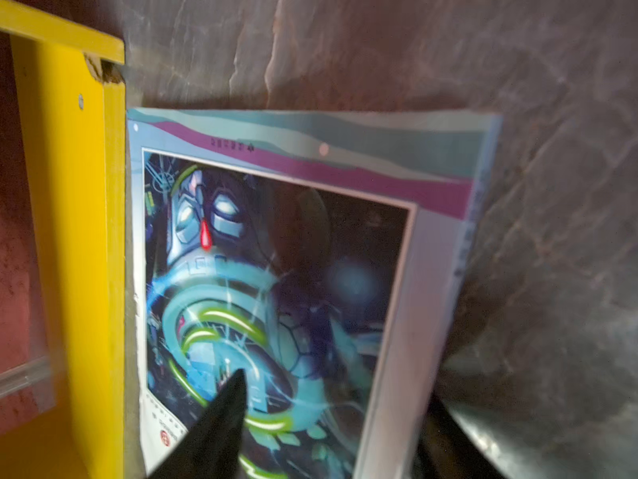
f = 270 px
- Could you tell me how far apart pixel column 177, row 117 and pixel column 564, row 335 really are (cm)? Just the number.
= 16.9
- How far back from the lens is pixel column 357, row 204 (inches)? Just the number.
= 3.1
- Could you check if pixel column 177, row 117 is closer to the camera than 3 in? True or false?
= false
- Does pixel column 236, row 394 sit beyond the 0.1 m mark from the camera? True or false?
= false
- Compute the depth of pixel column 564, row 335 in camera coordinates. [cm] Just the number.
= 7.1
